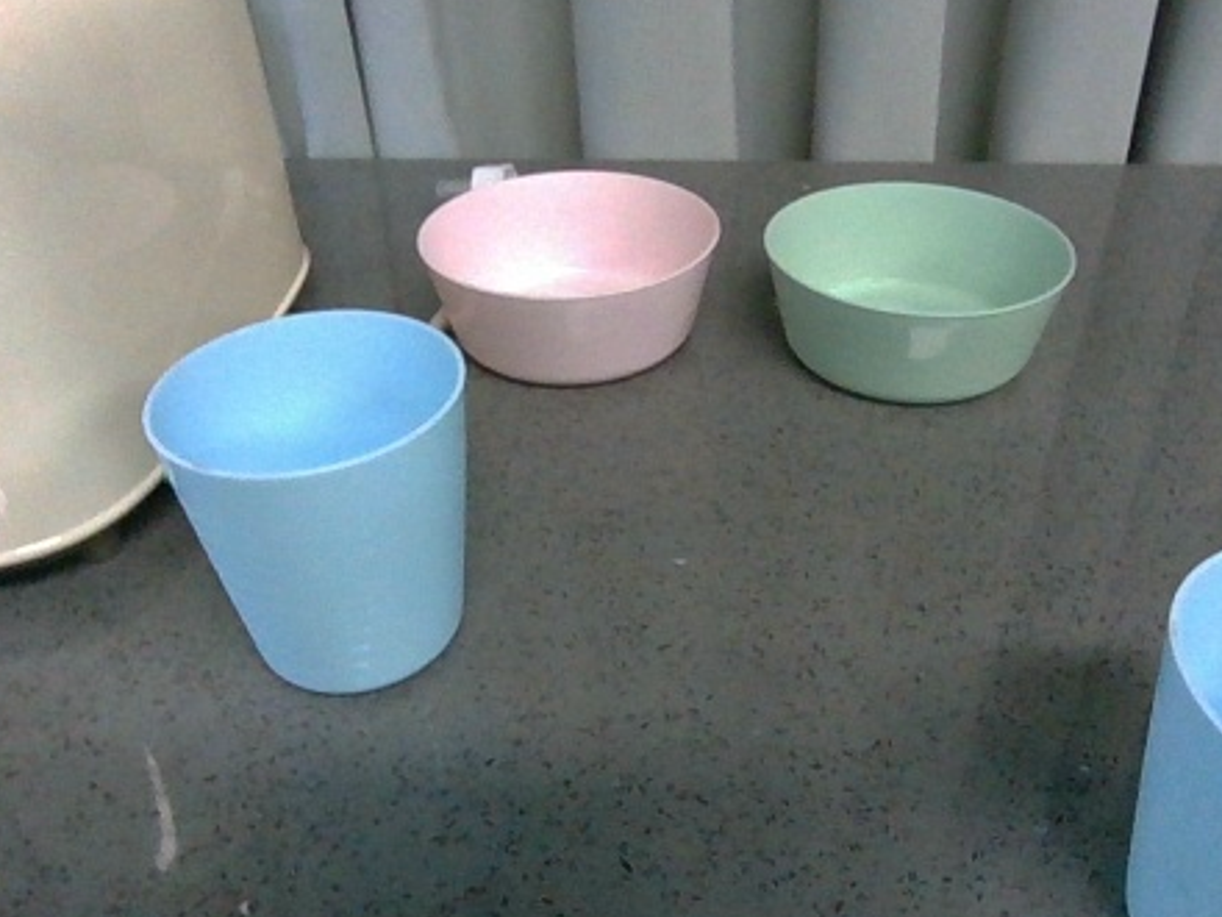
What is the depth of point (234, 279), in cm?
46.0
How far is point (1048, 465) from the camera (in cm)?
38.4
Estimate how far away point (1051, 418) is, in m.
0.41
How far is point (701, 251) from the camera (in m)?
0.42
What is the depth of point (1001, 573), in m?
0.34
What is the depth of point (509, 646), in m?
0.31
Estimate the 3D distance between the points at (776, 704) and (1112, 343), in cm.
25.4
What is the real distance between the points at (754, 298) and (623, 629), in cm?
18.6
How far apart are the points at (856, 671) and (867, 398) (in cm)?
13.9
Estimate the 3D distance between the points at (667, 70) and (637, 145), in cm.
4.7
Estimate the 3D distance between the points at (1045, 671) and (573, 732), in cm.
13.2
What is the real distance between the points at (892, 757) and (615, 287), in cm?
27.0
